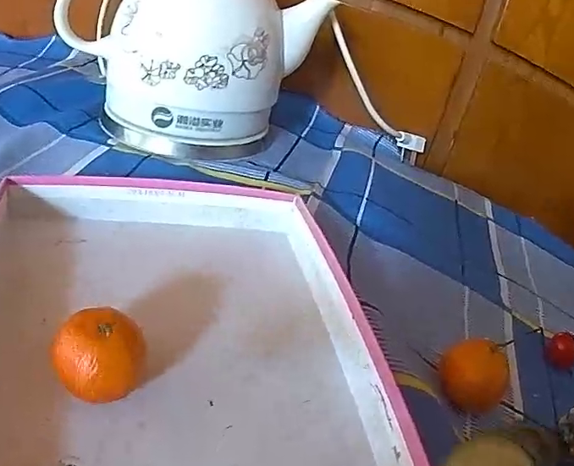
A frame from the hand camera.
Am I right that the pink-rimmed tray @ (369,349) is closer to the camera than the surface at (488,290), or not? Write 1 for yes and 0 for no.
1
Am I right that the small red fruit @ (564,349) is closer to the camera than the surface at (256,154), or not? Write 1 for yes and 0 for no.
1
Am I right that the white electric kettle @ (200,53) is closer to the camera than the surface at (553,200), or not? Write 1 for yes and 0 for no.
1
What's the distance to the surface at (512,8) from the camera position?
Looking through the camera, the surface at (512,8) is about 48.4 centimeters away.
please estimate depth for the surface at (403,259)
Along the camera's viewing axis, the surface at (403,259) is 37.6 centimeters out.
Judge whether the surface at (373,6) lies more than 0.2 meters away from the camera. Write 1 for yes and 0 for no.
1
